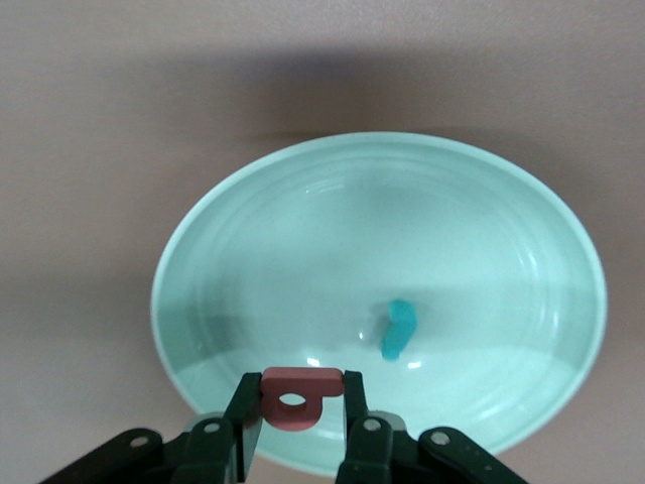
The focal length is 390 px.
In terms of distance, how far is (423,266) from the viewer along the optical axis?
0.177 meters

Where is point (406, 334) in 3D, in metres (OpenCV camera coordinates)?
(0.039, 0.042, 0.187)

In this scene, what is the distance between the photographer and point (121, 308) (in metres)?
0.203

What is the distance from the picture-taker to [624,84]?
140mm

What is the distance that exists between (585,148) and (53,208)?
228mm

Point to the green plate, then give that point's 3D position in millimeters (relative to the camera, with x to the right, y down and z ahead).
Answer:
(302,262), at (-10, 7, 179)

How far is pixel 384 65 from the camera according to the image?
14.1 centimetres

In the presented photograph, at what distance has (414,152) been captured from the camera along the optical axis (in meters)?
0.143

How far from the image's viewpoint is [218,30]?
13.8cm

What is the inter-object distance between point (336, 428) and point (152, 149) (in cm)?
17.8

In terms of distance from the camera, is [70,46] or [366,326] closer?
[70,46]

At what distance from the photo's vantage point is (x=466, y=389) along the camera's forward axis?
0.208 meters

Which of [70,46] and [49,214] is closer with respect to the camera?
[70,46]

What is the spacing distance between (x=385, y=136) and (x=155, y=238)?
11.6 cm

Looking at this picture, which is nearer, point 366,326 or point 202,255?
point 202,255

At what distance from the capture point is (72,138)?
160mm

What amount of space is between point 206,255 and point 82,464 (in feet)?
0.288

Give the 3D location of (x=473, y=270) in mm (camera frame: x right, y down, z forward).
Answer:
(67, 11, 176)
